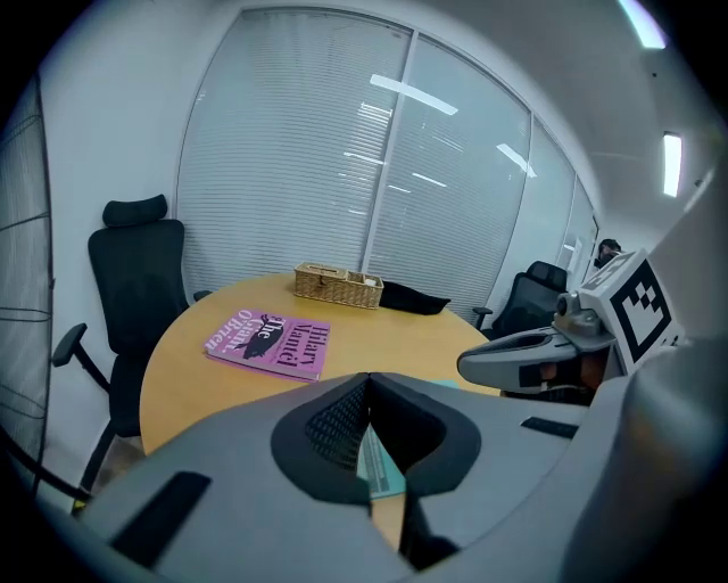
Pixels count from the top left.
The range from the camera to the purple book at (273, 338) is 0.320m.
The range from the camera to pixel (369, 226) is 0.833m.
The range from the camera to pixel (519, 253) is 1.109m.
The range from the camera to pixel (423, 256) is 0.962m.
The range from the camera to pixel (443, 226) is 0.906m.
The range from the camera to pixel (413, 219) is 0.862m.
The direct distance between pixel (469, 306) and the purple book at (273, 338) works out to 1.330m.
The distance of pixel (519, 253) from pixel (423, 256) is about 0.935m.
